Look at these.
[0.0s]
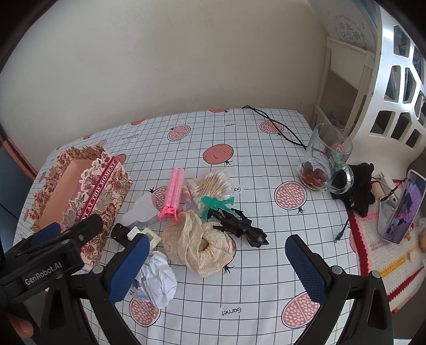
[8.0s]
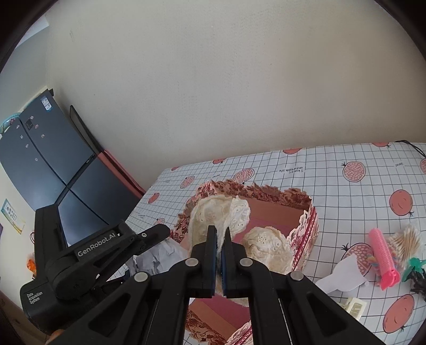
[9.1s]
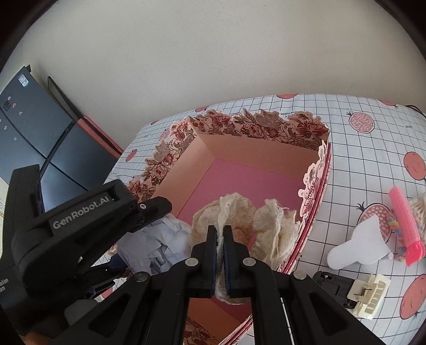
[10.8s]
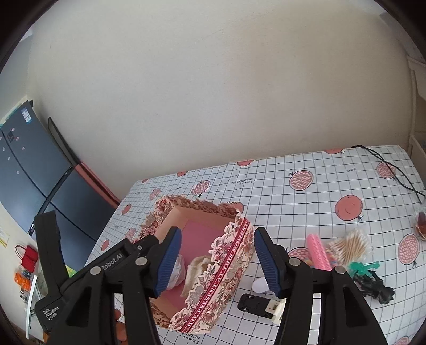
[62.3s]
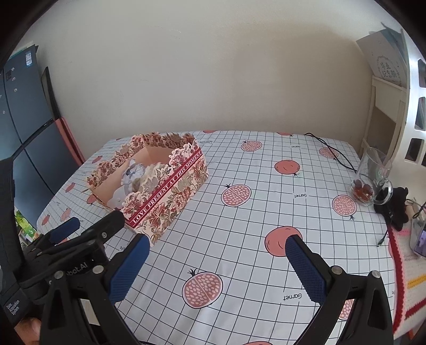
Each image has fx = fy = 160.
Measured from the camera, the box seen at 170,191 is 0.309 m away.
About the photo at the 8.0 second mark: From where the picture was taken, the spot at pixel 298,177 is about 0.372 m away.
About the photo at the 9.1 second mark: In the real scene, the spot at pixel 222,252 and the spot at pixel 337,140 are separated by 0.278 m, point to point.
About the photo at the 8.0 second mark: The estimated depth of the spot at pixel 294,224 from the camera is 0.276 m.
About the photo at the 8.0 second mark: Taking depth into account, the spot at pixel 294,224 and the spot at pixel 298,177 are 0.147 m apart.
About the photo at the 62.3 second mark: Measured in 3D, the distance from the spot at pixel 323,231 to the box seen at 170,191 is 0.311 m.
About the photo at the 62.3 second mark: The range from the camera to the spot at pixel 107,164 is 0.371 m.
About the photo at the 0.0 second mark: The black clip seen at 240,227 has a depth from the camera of 0.244 m.
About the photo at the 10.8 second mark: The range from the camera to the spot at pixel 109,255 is 0.104 m.
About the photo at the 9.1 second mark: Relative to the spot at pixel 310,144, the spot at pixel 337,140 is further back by 0.067 m.
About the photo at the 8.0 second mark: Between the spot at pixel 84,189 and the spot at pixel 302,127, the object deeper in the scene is the spot at pixel 84,189.
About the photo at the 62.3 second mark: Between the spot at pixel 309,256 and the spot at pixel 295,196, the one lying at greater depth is the spot at pixel 295,196.
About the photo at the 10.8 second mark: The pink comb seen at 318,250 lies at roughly 0.213 m from the camera.
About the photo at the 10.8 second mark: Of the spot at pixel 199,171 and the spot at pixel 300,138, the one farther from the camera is the spot at pixel 199,171.
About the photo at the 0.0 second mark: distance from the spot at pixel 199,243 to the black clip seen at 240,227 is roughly 0.068 m
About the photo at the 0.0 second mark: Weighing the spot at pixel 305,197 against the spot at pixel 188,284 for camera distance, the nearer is the spot at pixel 188,284.
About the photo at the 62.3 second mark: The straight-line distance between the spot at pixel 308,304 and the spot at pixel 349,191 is 0.288 m.
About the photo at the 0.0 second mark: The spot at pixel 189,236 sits 0.227 m from the camera.
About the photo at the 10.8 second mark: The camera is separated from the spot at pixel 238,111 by 0.475 m.
